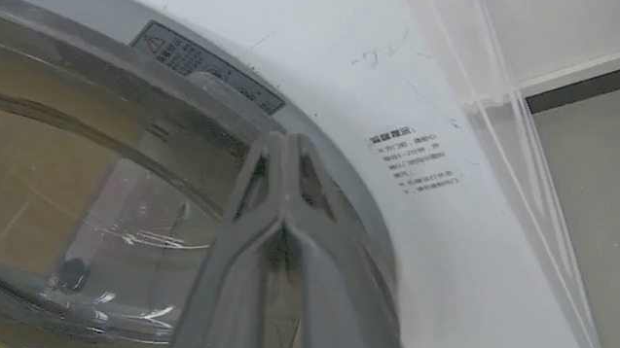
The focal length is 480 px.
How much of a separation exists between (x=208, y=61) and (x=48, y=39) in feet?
0.206

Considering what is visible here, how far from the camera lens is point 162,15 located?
195 millimetres

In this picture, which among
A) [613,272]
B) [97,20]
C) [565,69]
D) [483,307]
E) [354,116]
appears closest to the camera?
[97,20]

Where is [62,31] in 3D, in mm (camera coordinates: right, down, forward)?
(-95, -54, 172)

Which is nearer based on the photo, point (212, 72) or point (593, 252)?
point (212, 72)

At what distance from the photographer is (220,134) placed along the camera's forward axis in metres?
0.192

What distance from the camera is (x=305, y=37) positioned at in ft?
0.638

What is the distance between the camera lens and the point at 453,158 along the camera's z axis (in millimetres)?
235

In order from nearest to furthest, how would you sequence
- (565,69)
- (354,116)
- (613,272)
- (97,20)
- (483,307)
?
(97,20), (354,116), (483,307), (613,272), (565,69)

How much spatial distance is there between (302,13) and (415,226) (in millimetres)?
146

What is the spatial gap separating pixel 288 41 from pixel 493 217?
0.147 metres

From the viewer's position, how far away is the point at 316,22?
0.619 ft

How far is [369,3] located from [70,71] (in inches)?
4.77

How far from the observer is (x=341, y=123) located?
22.9 centimetres

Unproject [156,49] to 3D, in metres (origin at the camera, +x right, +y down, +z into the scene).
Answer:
(-0.062, -0.051, 0.186)

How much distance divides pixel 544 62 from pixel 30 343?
796mm

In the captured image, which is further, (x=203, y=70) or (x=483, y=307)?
(x=483, y=307)

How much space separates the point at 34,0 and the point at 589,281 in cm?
67.6

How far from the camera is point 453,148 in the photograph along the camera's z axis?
0.754 ft

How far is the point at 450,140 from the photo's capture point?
0.227 meters

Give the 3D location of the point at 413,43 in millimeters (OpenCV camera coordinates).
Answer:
(41, -53, 190)

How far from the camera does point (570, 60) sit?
75.6cm

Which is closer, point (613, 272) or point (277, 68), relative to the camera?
point (277, 68)
